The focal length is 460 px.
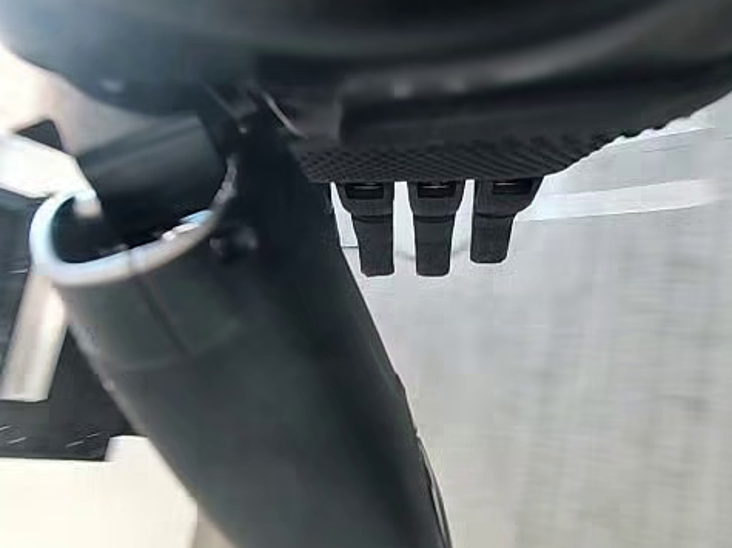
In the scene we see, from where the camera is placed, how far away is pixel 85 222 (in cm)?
5.6

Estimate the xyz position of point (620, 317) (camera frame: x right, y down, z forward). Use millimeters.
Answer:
(374, 65, 659)

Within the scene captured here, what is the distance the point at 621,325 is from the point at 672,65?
0.702m

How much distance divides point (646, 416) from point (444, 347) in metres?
0.398

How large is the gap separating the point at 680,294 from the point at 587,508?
32.3 centimetres

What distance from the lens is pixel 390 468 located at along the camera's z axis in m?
0.067

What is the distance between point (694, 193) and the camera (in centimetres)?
63.5

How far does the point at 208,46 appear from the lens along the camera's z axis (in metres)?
0.049

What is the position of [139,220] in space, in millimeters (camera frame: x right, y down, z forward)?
(-26, -6, 57)

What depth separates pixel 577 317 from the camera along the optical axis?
71.4 cm

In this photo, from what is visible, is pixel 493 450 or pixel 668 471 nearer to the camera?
pixel 668 471

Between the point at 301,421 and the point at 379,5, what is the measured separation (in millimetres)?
46

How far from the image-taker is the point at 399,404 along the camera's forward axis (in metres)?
0.072

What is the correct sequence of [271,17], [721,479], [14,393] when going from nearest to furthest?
[271,17] → [721,479] → [14,393]

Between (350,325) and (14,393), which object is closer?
(350,325)

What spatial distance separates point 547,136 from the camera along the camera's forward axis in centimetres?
6.4

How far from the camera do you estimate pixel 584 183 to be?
78.4cm

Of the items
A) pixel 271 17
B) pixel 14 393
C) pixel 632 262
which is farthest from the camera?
pixel 14 393

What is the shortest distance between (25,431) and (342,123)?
53.30 inches

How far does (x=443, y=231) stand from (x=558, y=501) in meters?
0.654

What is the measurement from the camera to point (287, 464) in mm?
59

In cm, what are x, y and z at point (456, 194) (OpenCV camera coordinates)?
(2.4, -2.1, 12.6)

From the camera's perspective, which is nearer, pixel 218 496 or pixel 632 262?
pixel 218 496
